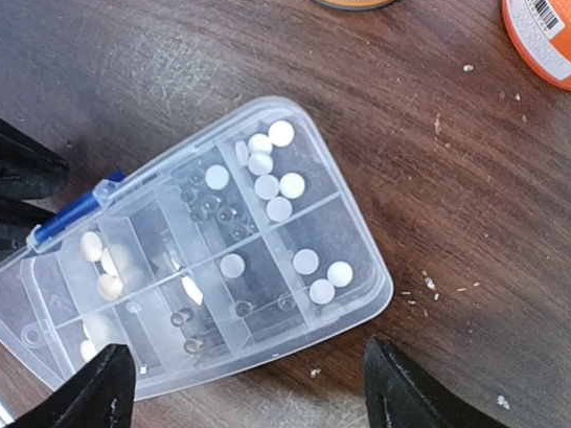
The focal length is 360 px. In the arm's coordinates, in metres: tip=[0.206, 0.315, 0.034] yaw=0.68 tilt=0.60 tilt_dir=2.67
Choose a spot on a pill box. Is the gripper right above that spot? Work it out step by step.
Pill box: pixel (208, 299)
Spot straight below the gripper: (260, 347)
Error right in the image ≈ -0.017 m
Error up in the image ≈ 0.015 m
Image right, in the arm's axes = (cos(yaw), sin(yaw)) = (cos(0.68), sin(0.68)) = (0.778, 0.629)
Image up, in the arm's axes = (-sin(yaw), cos(yaw)) = (-0.629, 0.778)
Move = error right × image right + error up × image up = -0.017 × (0.778, 0.629) + 0.015 × (-0.629, 0.778) = (-0.023, 0.001) m
Target = tip + move = (0.206, 0.315) + (-0.023, 0.001) = (0.183, 0.316) m
Distance to move = √((-0.023)² + 0.001²) = 0.023 m
Lined up (within 0.02 m)? 0.023 ≥ 0.02, so no
